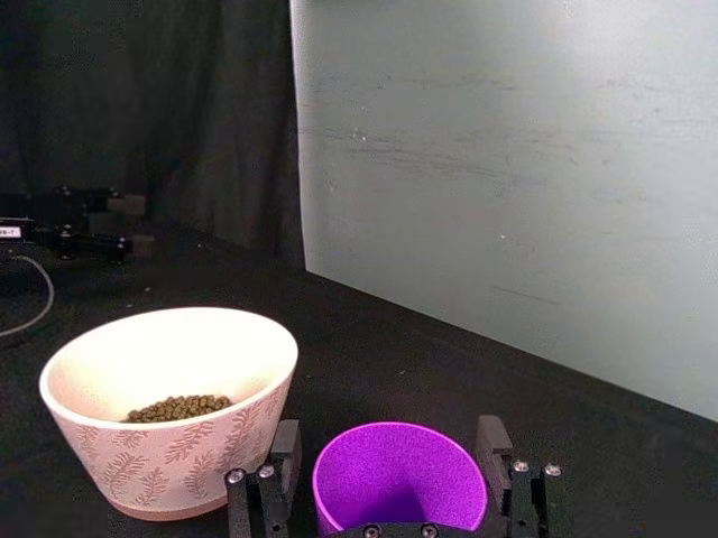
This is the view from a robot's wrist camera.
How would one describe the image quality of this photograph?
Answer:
Somewhat grainy, with dark surroundings.
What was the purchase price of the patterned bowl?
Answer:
The price of the bowl cannot be determined from the photograph.
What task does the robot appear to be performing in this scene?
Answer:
The gripper appears to be handling a purple cup beside a bowl of small green pellets or beans, possibly to transfer them.
Depth ordering question: the beans at x=180, y=408 in front of the point at x=248, y=420 relative to the camera? Yes or no?
Answer:
No.
